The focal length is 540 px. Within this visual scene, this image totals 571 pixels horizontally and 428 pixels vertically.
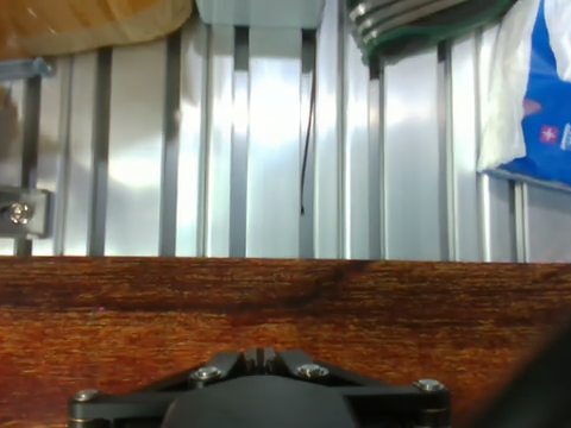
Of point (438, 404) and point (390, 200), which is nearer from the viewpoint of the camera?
point (438, 404)

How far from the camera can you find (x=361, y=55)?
0.32 metres

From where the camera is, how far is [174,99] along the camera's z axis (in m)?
0.31

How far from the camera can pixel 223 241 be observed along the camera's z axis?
1.002 ft

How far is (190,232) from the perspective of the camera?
305 millimetres

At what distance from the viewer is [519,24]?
0.29m

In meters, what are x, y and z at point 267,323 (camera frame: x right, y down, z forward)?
(-0.010, 0.061, 0.299)

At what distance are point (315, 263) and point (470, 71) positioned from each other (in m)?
0.14

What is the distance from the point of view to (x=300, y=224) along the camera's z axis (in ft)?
1.01

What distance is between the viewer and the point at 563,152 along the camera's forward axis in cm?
28.0

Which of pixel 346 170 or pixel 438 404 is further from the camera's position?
pixel 346 170

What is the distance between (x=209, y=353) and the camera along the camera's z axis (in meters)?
0.30

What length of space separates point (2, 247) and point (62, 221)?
0.114 feet

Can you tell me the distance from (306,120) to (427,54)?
3.23 inches

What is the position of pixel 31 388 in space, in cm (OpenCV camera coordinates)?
(-13.8, 9.4, 28.9)

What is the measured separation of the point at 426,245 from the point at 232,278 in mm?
112

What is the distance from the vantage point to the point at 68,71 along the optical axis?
308mm

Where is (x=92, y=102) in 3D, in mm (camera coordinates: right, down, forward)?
(-112, -64, 308)

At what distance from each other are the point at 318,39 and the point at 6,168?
19.4cm

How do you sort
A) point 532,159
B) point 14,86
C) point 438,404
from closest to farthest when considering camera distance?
point 438,404 < point 532,159 < point 14,86

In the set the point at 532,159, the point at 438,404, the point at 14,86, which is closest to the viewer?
the point at 438,404

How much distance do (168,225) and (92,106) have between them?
0.08 m

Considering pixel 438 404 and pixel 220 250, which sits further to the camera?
pixel 220 250
